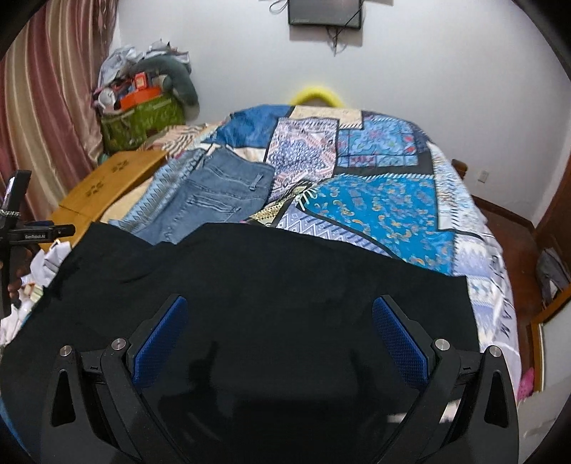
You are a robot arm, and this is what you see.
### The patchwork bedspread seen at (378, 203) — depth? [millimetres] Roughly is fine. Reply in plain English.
Somewhere near 291 mm.

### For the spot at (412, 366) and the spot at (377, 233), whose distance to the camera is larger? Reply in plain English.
The spot at (377, 233), it's more distant.

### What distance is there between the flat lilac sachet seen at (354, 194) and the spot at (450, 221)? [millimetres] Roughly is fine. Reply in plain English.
No flat lilac sachet in view, so I can't say.

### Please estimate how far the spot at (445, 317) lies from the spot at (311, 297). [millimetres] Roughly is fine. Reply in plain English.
It comes to 167 mm.

